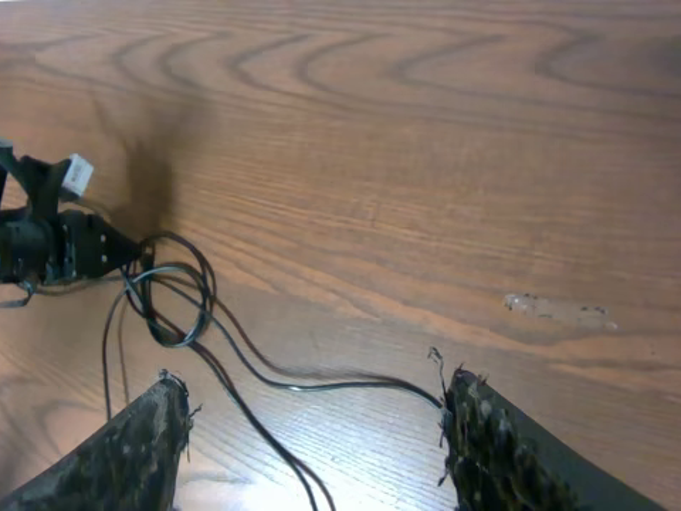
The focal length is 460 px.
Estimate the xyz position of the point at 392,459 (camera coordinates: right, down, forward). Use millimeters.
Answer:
(43, 173, 397)

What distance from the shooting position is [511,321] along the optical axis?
390mm

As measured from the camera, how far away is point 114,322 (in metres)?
0.518

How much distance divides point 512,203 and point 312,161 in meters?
0.197

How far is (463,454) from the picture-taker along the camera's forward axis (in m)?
0.088

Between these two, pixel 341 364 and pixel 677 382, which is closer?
pixel 677 382

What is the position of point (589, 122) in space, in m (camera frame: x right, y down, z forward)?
(0.208, -0.111, 0.401)

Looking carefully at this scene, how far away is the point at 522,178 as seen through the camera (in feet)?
1.342

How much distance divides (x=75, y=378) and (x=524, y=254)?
0.503 metres

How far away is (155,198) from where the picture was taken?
53.3cm

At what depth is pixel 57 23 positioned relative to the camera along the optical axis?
0.661m

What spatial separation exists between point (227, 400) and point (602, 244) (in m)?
0.363

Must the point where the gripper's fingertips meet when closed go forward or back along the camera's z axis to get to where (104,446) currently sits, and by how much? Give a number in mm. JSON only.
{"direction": "back", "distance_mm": 31}

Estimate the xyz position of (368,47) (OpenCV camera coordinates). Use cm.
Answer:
(2.8, -21.7, 48.2)

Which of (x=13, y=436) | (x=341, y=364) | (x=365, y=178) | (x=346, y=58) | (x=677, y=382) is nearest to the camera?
(x=677, y=382)

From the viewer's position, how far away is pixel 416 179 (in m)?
0.438

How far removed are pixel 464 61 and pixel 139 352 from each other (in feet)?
1.487

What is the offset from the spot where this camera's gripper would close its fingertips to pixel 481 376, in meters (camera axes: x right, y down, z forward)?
(0.123, 0.065, 0.294)

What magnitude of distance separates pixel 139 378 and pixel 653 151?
0.529 metres

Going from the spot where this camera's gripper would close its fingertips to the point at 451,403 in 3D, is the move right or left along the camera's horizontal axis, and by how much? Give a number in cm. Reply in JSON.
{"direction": "right", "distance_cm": 3.0}

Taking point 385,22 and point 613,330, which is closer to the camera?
point 613,330

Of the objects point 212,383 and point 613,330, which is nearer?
point 613,330

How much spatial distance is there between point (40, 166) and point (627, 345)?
545 mm

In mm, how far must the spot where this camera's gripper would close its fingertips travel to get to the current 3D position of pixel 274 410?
366

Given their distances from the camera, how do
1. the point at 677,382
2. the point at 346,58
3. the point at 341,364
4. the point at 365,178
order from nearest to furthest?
1. the point at 677,382
2. the point at 341,364
3. the point at 365,178
4. the point at 346,58

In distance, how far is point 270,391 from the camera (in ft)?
1.453

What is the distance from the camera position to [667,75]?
1.279 feet
